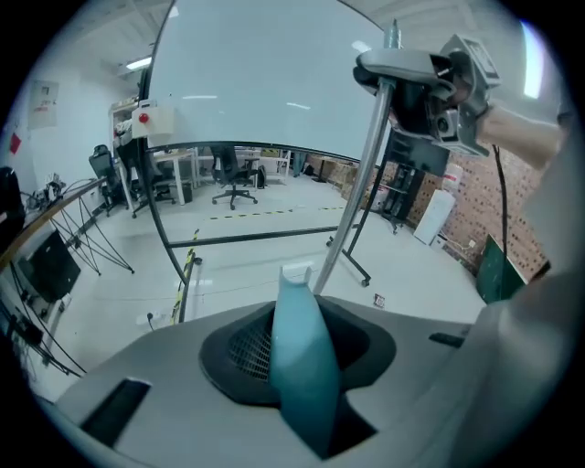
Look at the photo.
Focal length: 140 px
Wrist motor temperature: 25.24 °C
Range to the point at x=346, y=126?
=> Estimated at 21.0 inches.
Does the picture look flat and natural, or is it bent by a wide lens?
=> Bent by a fisheye lens
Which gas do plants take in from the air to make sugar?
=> Carbon dioxide
How far back from the lens is the spot at x=377, y=301?
=> 32.7 inches, roughly.
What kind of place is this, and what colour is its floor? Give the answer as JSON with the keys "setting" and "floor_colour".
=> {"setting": "indoor lab or workshop", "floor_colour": "white"}
Depth estimate for the point at x=324, y=137, please.
=> It's about 21.1 inches away.
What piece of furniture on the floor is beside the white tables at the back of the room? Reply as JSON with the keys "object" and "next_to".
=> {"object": "black office chair", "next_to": "white tables"}
Of the two, the point at x=406, y=289 and the point at x=179, y=281, which one is farther back?
=> Farther: the point at x=406, y=289
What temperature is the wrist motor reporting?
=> 25.24 °C
